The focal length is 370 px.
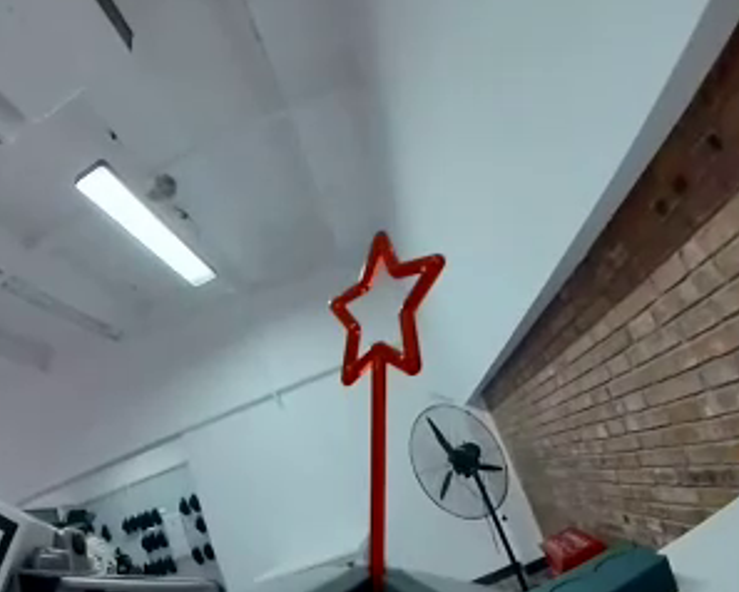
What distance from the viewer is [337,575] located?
8.3 cm

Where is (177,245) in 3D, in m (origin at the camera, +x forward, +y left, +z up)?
(2.299, 1.204, 0.359)

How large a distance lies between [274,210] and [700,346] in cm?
274.6

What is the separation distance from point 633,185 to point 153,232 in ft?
7.606

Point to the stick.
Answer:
[379,503]

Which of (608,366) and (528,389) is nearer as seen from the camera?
(608,366)

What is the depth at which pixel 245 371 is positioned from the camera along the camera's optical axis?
128.90 inches

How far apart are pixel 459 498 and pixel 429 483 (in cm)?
23.5

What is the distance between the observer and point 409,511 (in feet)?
8.374

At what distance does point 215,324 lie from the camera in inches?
138.75

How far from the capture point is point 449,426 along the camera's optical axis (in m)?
2.339

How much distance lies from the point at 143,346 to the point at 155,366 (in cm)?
29.3

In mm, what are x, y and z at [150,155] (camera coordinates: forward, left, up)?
(2169, 1324, 912)

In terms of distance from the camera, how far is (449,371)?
3003 mm

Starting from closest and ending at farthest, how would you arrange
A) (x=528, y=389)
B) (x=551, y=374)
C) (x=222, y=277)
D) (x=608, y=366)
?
(x=608, y=366)
(x=551, y=374)
(x=528, y=389)
(x=222, y=277)

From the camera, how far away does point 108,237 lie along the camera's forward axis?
2572 mm

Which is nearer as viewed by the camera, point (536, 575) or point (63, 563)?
point (63, 563)

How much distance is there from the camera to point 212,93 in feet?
6.608
